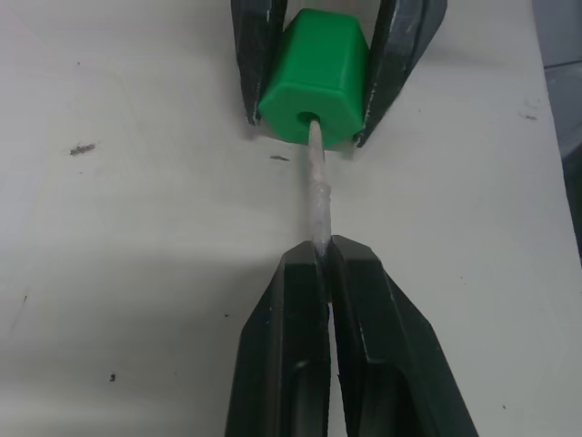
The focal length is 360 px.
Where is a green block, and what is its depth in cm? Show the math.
Location: (318, 79)
Endpoints: (273, 71), (364, 86)
Size in the image = sqrt((364 - 273)^2 + (86 - 71)^2) = 92 px
Actual size ≈ 2.6 cm
Distance from the camera = focal length * actual size / size in the image = 360 * 2.6 / 92 = 10.2 cm
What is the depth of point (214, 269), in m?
0.10
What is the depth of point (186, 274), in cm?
10.1
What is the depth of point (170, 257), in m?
0.10
